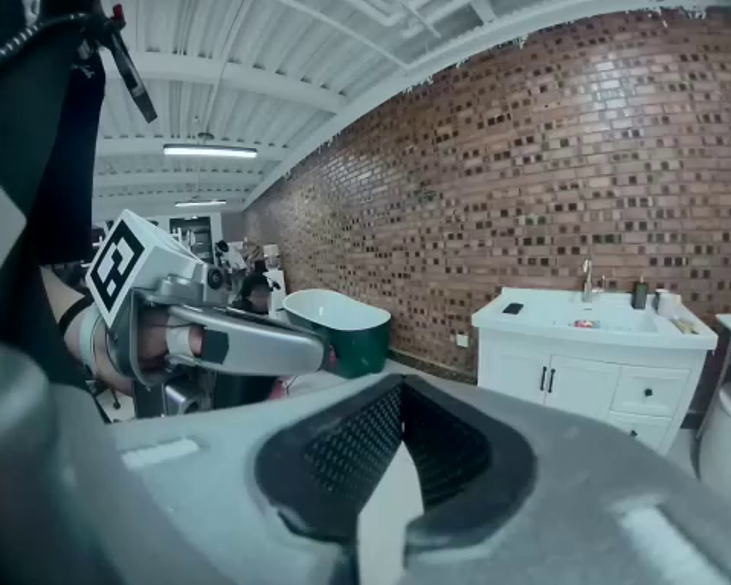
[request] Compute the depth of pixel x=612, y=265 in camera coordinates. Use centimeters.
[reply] 78.0cm from the camera.
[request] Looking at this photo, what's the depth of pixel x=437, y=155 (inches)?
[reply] The depth is 55.7in.
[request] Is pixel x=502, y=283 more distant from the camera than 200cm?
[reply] no
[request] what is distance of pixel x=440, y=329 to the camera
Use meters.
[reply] It's about 1.760m away.
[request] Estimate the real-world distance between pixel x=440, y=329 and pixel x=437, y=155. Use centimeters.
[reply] Somewhere around 133.2cm.
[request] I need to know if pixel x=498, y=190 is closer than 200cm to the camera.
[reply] yes
